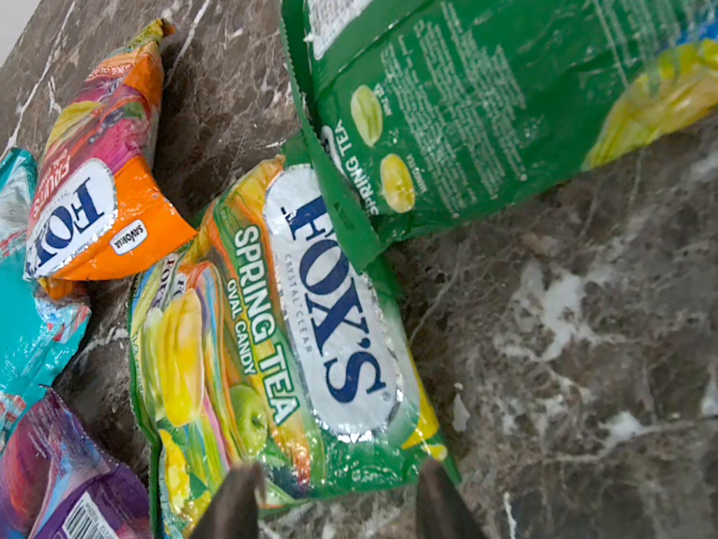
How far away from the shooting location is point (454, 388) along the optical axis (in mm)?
169

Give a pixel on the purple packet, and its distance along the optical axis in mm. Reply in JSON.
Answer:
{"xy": [57, 532], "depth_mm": 233}

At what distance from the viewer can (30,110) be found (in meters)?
0.377

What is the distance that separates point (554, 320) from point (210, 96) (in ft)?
0.670

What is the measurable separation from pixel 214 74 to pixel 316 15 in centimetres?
10.7

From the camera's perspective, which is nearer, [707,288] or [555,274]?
[707,288]

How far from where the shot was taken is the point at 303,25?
0.583 ft

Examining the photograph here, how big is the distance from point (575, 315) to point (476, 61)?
78 millimetres

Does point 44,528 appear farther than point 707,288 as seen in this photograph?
Yes

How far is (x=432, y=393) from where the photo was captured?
0.173 m

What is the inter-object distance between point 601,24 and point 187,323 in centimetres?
17.4

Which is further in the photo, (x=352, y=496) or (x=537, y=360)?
(x=352, y=496)

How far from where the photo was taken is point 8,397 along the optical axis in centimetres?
28.1

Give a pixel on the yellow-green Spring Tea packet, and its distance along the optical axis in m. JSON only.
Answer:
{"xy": [275, 329], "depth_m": 0.173}

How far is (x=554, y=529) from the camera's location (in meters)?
0.150

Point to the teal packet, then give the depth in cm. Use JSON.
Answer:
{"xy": [6, 299], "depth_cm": 27.3}

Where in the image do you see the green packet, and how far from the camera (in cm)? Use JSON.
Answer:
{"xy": [558, 23], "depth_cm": 11.7}

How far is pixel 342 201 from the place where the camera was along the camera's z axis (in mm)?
159

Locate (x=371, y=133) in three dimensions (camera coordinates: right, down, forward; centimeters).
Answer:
(0.4, -4.1, 14.9)

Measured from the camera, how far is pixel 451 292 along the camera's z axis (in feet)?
0.564

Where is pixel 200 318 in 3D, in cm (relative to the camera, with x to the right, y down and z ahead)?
(-6.5, 1.8, 19.2)
